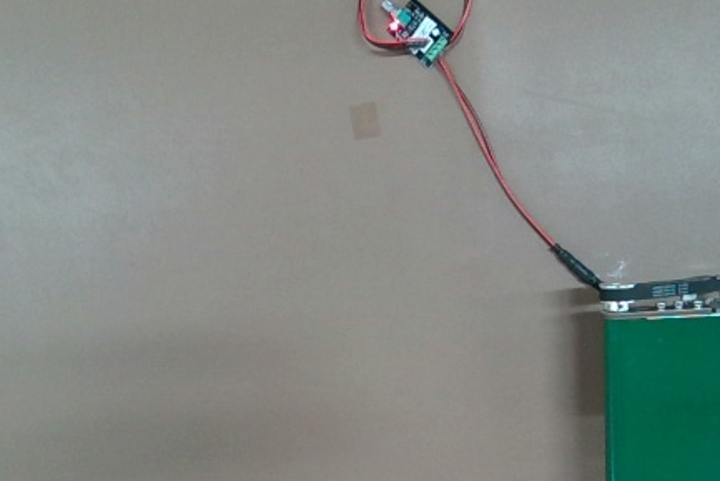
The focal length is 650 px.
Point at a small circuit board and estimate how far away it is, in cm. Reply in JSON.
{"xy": [414, 24], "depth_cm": 54.5}
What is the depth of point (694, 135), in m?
0.548
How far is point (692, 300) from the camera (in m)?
0.524
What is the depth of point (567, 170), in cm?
56.0
